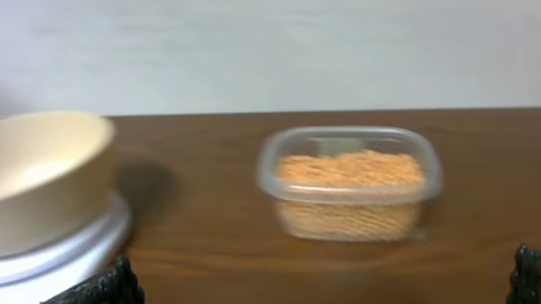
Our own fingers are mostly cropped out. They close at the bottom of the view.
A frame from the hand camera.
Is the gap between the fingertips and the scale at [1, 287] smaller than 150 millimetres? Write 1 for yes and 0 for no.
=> 0
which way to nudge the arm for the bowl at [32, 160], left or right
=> left
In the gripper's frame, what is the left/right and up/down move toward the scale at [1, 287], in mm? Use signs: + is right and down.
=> -247, 139
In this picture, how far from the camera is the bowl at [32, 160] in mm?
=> 376
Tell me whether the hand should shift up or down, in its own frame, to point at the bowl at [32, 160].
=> down
